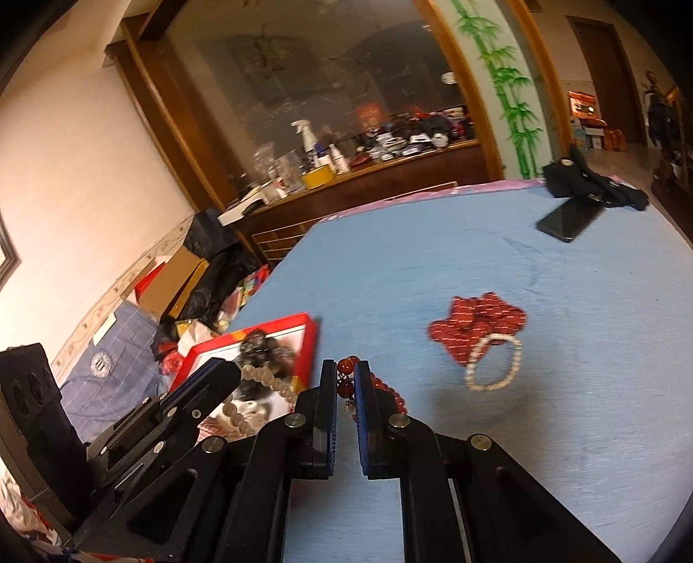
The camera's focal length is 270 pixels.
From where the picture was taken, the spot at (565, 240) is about 28.5 cm away.
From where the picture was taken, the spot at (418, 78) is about 59.9 cm away.
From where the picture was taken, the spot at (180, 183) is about 124.5 cm away.
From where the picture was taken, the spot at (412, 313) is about 33.1 cm away.
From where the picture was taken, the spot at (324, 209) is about 91.8 cm away.
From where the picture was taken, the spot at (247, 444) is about 7.1 cm away.
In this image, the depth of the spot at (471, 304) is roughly 26.5 cm.
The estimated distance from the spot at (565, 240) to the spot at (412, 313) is 26.8 cm.
